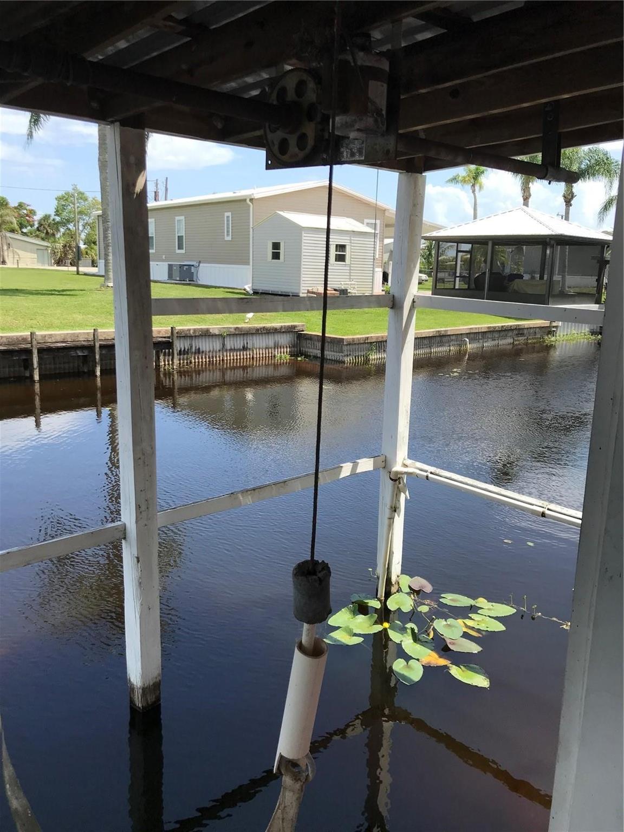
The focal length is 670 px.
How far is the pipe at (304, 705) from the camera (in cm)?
134.5
